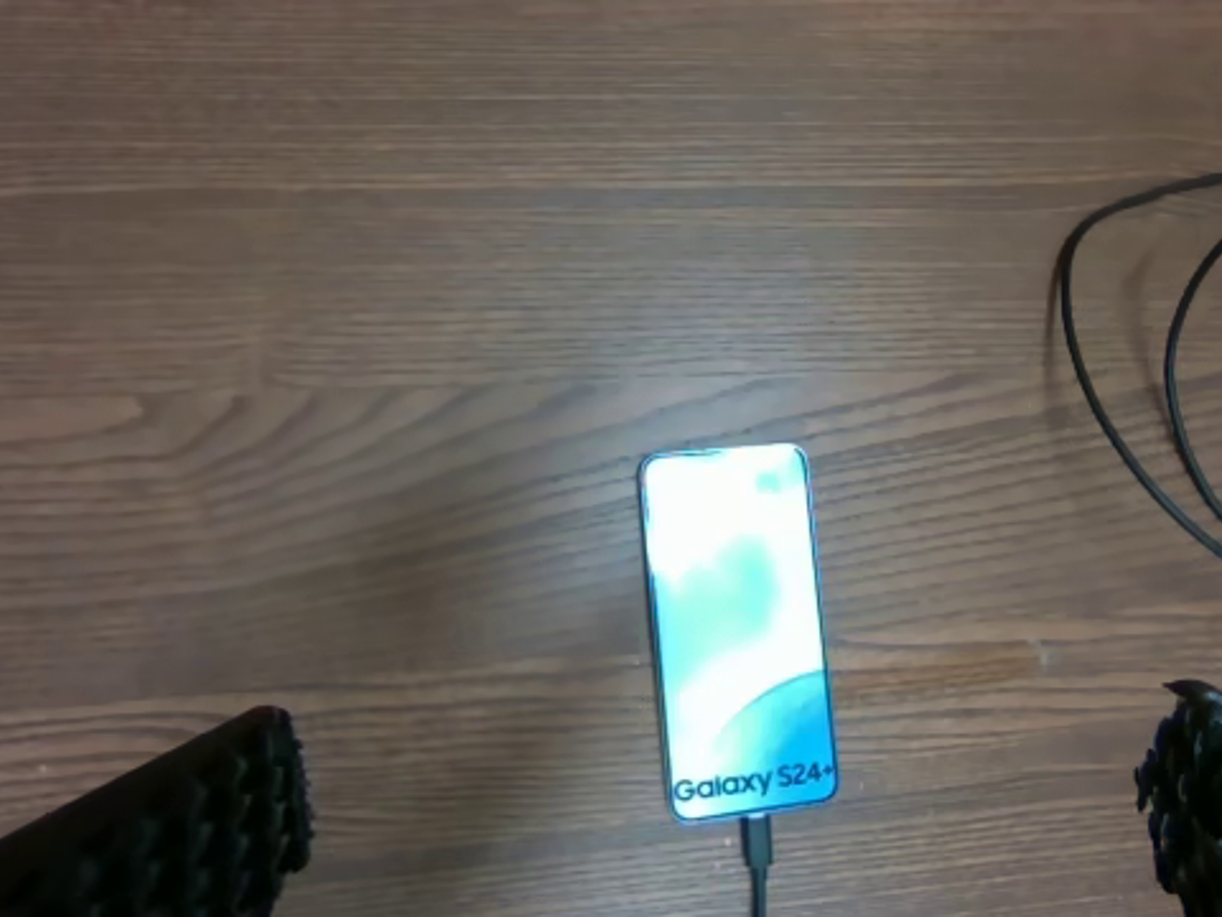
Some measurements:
Query: Could you tell me how long the phone seen at column 731, row 559 is in the real world in cm?
Result: 15.6 cm.
Query: To pick up the phone seen at column 731, row 559, how wide is it across in cm?
Result: 7.6 cm.
Query: Distance of the phone seen at column 731, row 559 from the lens in cm?
Result: 36.5 cm.
